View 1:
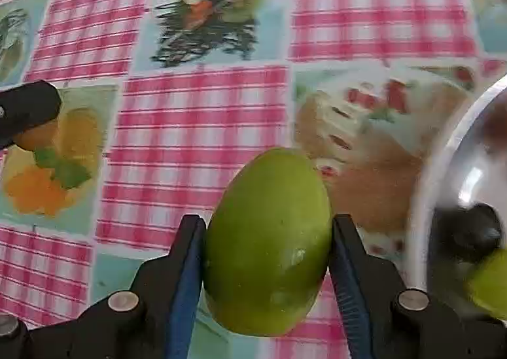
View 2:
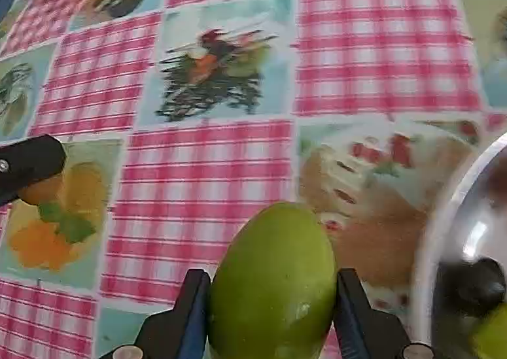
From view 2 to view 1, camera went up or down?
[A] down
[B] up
[A] down
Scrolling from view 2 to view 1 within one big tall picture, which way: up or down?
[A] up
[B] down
[B] down
